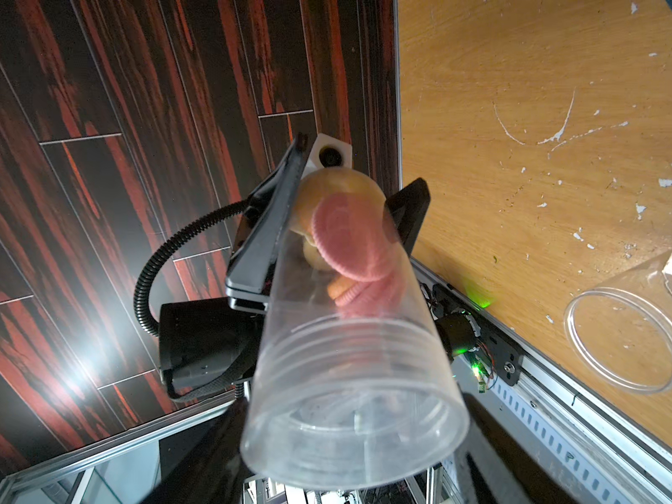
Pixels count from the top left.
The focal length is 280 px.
distance camera point (220, 170)
I need it in millimeters. No need to be exact.
563 mm.
Verify: point (669, 40) has smaller depth from the camera than point (596, 425). Yes or no?
Yes.
I'd like the distance from the camera to point (405, 162). I need it in millimeters. No need to be exact.
572 mm.
Looking at this photo, what's the depth of point (229, 153)? I need it in millimeters. No need to be exact.
557 mm.
Depth check: which is nearer the camera, point (628, 159) or point (229, 465)?
Point (229, 465).
